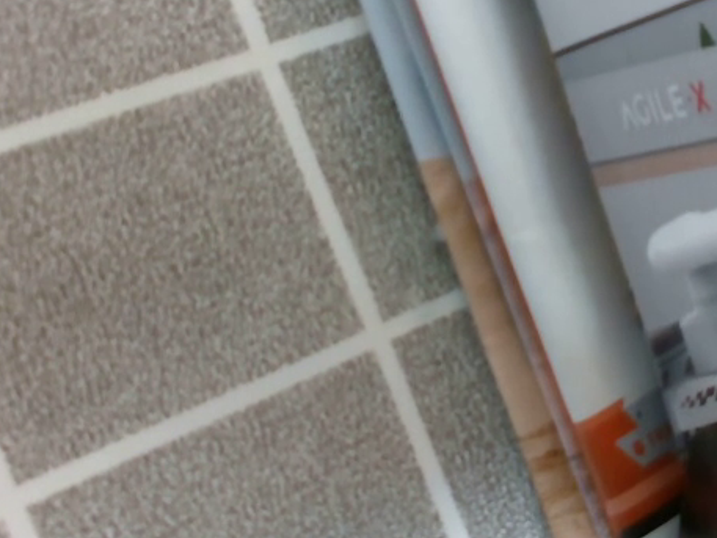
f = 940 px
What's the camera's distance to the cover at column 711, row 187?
Around 0.128 metres.
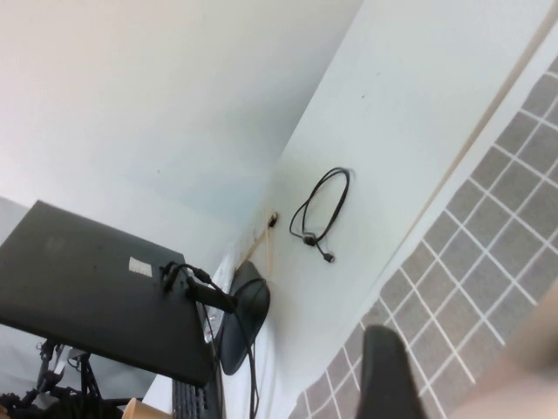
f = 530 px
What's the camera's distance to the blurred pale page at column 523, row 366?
Around 0.396 metres.
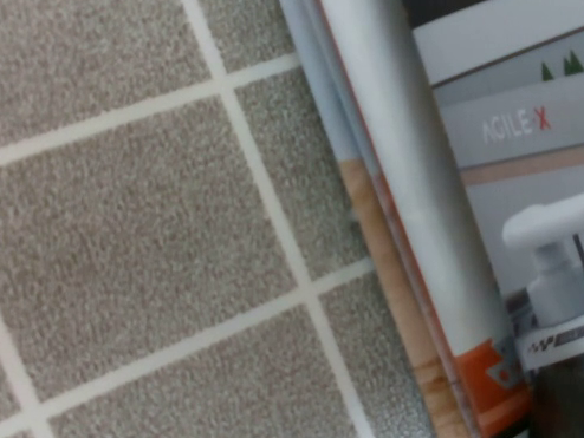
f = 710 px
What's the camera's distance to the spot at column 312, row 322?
Around 0.130 metres.
